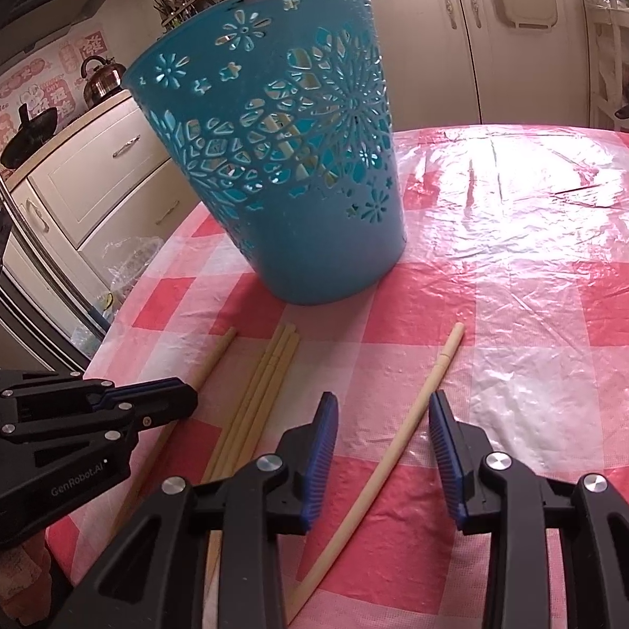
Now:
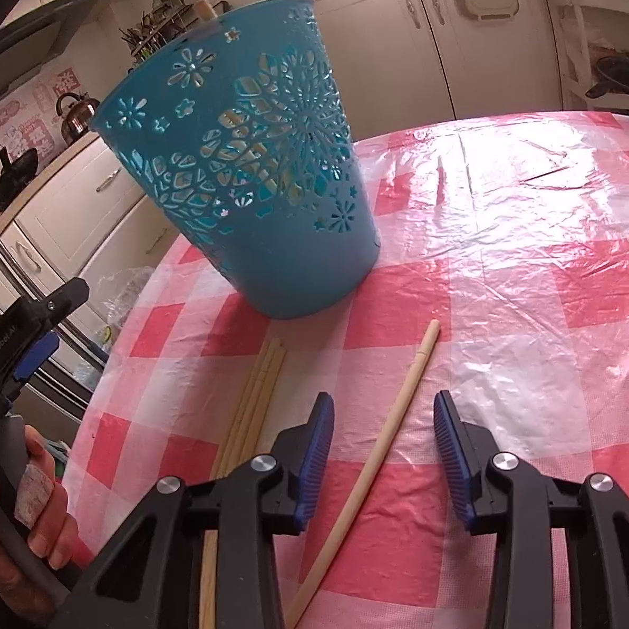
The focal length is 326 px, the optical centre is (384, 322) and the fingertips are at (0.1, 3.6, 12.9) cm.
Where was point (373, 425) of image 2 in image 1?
[388, 424]
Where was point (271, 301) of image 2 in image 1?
[289, 285]
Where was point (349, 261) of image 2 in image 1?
[375, 252]
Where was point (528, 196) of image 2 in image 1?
[557, 210]
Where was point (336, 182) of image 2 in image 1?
[374, 170]
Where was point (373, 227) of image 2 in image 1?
[402, 221]
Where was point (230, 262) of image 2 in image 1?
[253, 239]
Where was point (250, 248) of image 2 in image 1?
[278, 228]
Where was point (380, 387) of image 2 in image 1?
[399, 385]
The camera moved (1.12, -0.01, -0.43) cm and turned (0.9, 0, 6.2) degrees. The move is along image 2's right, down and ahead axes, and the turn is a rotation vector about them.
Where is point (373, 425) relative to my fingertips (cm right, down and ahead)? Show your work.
Same point in image 1: (388, 424)
Lens distortion: small
Without the rotation = (388, 424) rotated by (-0.9, 0, -6.2) degrees = (399, 429)
Parallax in x = 399 - 373 = 26 px
Pixels from centre = 399 - 384 = 15 px
Depth = (focal length * move right - pixels from centre * move ahead) / parallax = (326 * 1.12 - 15 * (-0.43)) / 26 = (365.12 - (-6.45)) / 26 = 371.57 / 26 = 14.3 cm
Right of the camera: about -0.5 cm
Down from the camera: about 4.7 cm
From the fingertips = (right, down, depth) - fingertips = (-0.5, 4.7, 14.3) - (0.1, 3.6, 12.9) = (-0.6, 1.1, 1.4) cm
If I closed now, would that point be between the fingertips? maybe
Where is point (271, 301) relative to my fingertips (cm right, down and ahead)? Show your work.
Same point in image 1: (289, 285)
Lens distortion: too large to triangulate
Depth: about 17.8 cm
Right of the camera: about -6.4 cm
Down from the camera: about -1.2 cm
From the fingertips = (right, down, depth) - fingertips = (-6.4, -1.2, 17.8) - (0.1, 3.6, 12.9) = (-6.5, -4.8, 4.9) cm
If I closed now, would that point be between the fingertips? no
